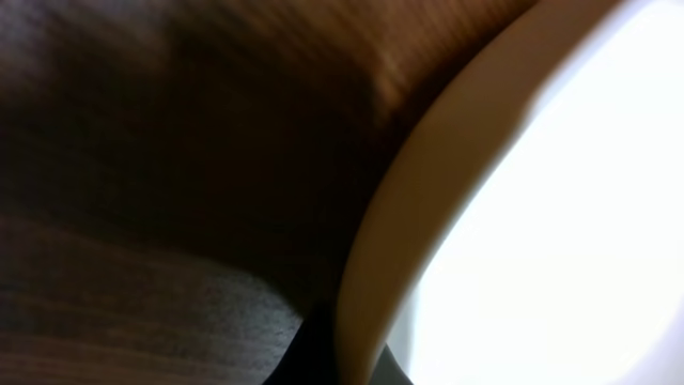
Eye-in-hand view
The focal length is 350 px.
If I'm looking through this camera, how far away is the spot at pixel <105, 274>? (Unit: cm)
Maybe 7.7 cm.

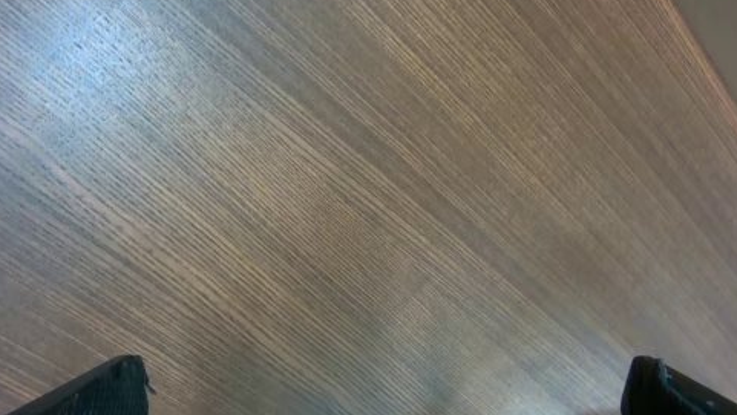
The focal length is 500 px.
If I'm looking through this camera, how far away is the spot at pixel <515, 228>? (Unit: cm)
Maybe 33.1 cm.

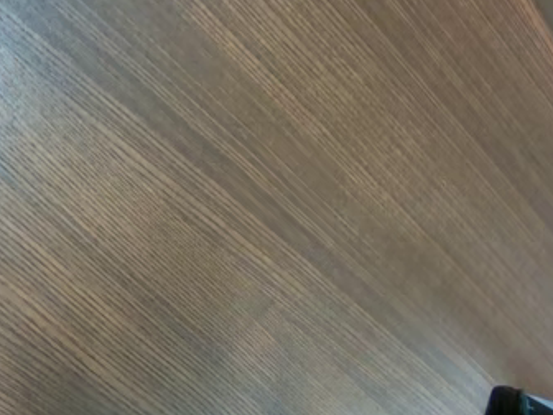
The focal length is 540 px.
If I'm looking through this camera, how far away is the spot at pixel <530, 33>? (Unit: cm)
Maybe 39.7 cm.

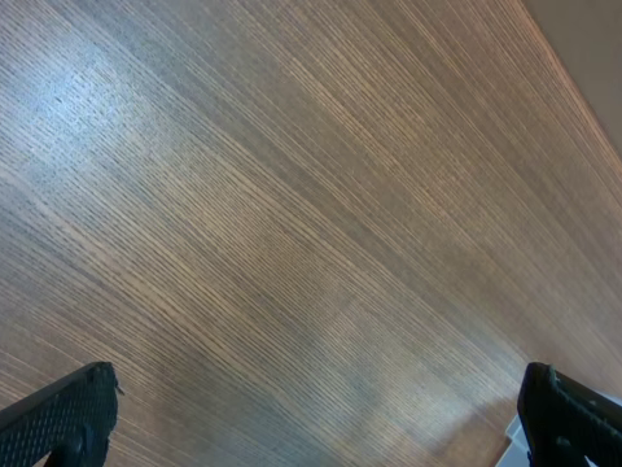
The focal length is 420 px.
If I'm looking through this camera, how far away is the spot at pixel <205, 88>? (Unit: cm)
Maybe 27.4 cm.

